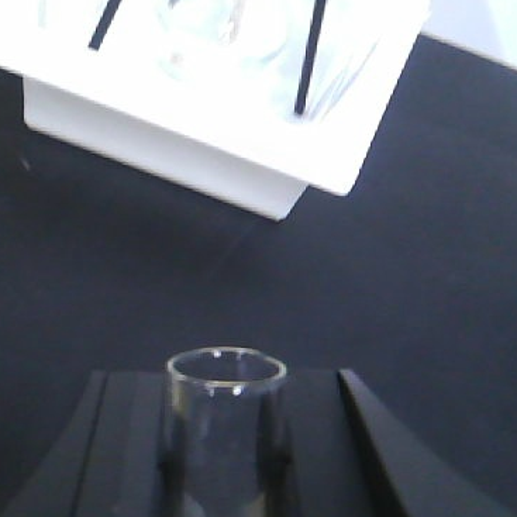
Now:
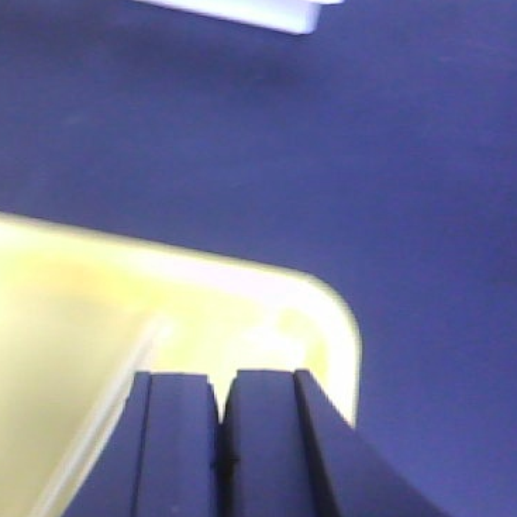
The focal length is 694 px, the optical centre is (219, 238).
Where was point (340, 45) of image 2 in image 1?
[325, 240]
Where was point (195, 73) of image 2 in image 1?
[133, 254]
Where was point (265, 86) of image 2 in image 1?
[228, 285]
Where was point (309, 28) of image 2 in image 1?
[290, 214]
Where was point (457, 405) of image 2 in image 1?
out of view
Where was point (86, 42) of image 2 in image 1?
out of view
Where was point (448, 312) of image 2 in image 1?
out of view
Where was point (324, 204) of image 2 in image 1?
hidden
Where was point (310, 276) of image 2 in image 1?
out of view
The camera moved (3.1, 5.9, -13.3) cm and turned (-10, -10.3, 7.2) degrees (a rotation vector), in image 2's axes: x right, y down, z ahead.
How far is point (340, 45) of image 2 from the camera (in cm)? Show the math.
Match in image 1: (325, 240)
Lens distortion: small
Corrected for the turn = (325, 240) rotated by (10, 10.3, -7.2) degrees = (452, 92)
Parallax in x = 452 − 340 = 112 px
Pixels from centre = 452 − 219 = 233 px
Depth = (focal length × move right − pixels from centre × move ahead) ÷ parallax = (694 × 3.1 − 233 × (-13.3)) ÷ 112 = (2151.4 − (-3098.9)) ÷ 112 = 5250.3 ÷ 112 = 46.9 cm
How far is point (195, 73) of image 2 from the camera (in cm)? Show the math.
Match in image 1: (133, 254)
Lens distortion: small
Corrected for the turn = (133, 254) rotated by (10, 10.3, -7.2) degrees = (253, 135)
Parallax in y = 135 − 73 = 62 px
Pixels from centre = 135 − 238 = -103 px
Depth = (focal length × move down − pixels from centre × move ahead) ÷ parallax = (694 × 5.9 − (-103) × (-13.3)) ÷ 62 = (4094.6 − 1369.9) ÷ 62 = 2724.7 ÷ 62 = 43.9 cm
